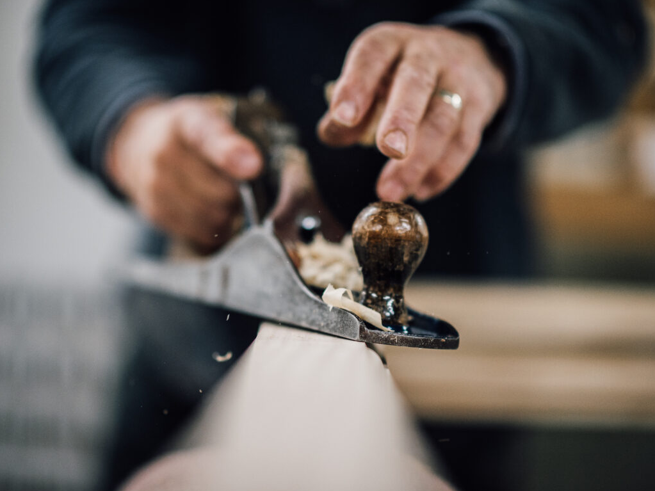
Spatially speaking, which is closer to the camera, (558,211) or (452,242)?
(452,242)

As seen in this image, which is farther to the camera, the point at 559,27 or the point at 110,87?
the point at 110,87

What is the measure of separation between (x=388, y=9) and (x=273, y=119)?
159 millimetres

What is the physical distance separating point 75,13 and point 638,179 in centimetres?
145

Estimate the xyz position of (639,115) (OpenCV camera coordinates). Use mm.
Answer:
(905, -377, 1462)

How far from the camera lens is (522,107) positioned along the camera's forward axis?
38cm

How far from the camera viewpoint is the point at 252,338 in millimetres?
275

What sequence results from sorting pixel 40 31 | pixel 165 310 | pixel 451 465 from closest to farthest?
pixel 451 465 → pixel 165 310 → pixel 40 31

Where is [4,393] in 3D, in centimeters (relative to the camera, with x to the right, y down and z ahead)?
(-82, 37, 126)

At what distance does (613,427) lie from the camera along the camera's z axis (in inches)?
45.3

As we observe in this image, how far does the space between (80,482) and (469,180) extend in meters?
1.21

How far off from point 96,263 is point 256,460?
4.86 ft

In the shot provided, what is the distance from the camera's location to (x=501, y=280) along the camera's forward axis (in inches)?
38.3

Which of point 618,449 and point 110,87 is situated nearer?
point 110,87

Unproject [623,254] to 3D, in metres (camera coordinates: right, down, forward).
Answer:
(0.89, 0.03, 1.51)

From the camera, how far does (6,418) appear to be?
1.25 metres

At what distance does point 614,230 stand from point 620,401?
1.88ft

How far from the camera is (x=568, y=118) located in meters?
0.54

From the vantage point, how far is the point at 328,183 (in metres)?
0.33

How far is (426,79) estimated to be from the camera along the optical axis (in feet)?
0.87

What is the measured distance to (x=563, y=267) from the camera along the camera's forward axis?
150 centimetres

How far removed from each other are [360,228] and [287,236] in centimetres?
10

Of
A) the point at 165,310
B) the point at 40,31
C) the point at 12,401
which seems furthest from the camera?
the point at 12,401
